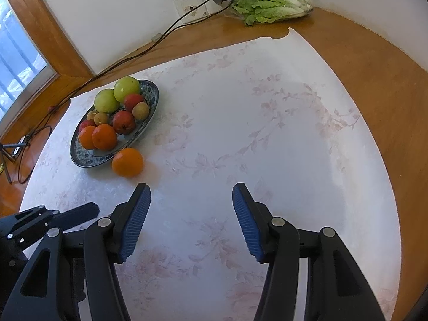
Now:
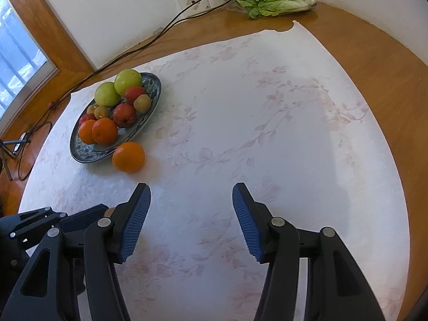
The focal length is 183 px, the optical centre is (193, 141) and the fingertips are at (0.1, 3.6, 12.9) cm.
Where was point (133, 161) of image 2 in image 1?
[132, 166]
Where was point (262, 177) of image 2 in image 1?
[257, 183]
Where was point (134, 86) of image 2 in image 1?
[133, 93]
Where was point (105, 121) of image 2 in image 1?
[104, 127]
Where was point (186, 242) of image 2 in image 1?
[183, 243]
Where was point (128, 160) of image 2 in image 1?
[127, 165]
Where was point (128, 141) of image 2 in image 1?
[127, 147]
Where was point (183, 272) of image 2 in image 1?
[181, 272]
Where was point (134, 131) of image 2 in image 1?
[133, 137]
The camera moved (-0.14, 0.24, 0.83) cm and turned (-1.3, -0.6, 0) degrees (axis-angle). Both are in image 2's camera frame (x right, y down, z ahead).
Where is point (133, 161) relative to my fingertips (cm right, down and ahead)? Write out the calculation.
In image 1: (132, 166)
Lens distortion: small
With the camera's turn undone = (132, 166) rotated by (1.3, 0.6, 0) degrees = (134, 162)
Shift in x = 134 − 133 = 1 px, too small to triangulate
Estimated depth ≈ 17.6 cm
Right of the camera ≈ -6.0 cm
Down from the camera ≈ 2.0 cm
Offset = (right, down, depth) − fingertips = (-6.0, 2.0, 17.6) − (0.1, 3.6, 12.9) = (-6.1, -1.6, 4.7) cm
Would the fingertips close on that exact spot? no
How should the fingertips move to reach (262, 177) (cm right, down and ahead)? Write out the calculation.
In image 1: (257, 183)
Lens distortion: small
With the camera's turn undone = (257, 183) rotated by (1.3, 0.6, 0) degrees = (259, 179)
Shift in x = 259 − 262 = -3 px, too small to triangulate
Estimated depth ≈ 14.1 cm
Right of the camera ≈ 5.7 cm
Down from the camera ≈ 3.0 cm
Offset = (right, down, depth) − fingertips = (5.7, 3.0, 14.1) − (0.1, 3.6, 12.9) = (5.6, -0.6, 1.2) cm
Would the fingertips close on that exact spot? no
